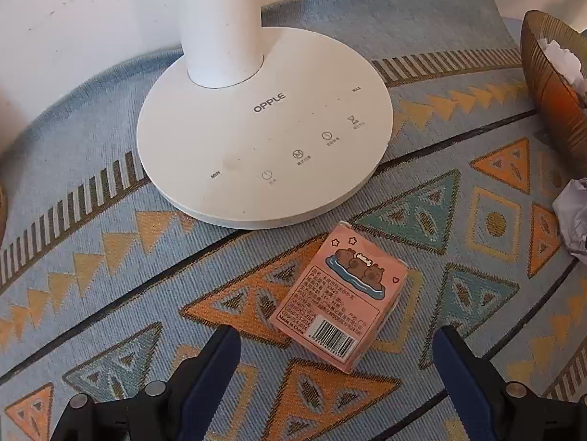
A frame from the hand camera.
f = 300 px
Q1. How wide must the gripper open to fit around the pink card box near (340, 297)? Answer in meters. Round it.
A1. Roughly 0.04 m

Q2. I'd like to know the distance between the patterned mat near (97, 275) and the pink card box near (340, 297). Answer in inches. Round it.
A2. Roughly 5 in

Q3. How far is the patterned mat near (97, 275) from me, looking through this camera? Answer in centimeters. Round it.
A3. Roughly 13 cm

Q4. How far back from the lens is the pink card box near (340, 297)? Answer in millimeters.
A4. Roughly 126 mm

